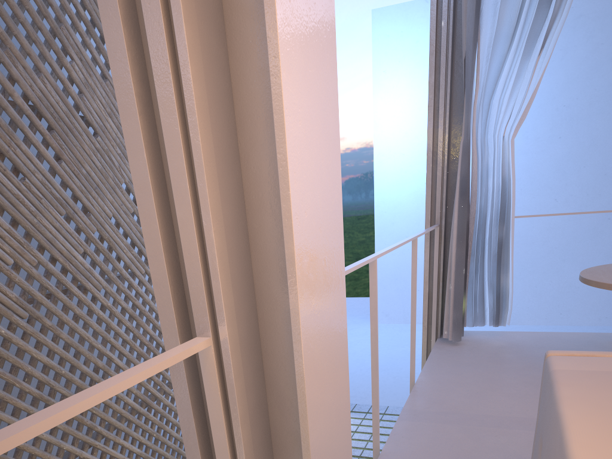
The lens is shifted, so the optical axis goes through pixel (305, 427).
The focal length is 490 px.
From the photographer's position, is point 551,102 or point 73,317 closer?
point 73,317

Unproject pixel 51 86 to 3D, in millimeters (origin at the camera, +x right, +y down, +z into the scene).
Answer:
(-1123, -1502, 2171)

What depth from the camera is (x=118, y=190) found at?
2.63m

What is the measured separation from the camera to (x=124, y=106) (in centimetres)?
43

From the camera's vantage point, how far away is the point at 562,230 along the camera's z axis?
282 inches

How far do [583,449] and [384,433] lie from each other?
411 centimetres

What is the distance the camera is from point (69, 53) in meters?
2.28

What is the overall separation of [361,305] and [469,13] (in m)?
8.80

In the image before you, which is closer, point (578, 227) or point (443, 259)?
point (443, 259)

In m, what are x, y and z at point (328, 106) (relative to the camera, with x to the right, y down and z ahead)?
(0.02, -0.31, 0.48)

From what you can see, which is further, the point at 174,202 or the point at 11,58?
the point at 11,58

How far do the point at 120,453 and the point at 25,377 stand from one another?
708 mm

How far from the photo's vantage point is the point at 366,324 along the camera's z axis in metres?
8.73

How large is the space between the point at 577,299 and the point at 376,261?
7643mm

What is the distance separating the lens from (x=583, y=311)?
7491 millimetres

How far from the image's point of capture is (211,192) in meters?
0.44

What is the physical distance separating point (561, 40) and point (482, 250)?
6.54m

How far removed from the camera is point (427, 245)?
6.93 ft

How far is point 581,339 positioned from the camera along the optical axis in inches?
81.9

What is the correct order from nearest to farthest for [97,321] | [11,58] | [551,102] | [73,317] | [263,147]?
1. [263,147]
2. [11,58]
3. [73,317]
4. [97,321]
5. [551,102]

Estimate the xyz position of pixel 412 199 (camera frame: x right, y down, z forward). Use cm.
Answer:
(166, -357, 769)

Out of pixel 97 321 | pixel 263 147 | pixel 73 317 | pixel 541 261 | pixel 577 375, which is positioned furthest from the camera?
pixel 541 261

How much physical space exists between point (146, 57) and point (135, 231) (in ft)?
8.63
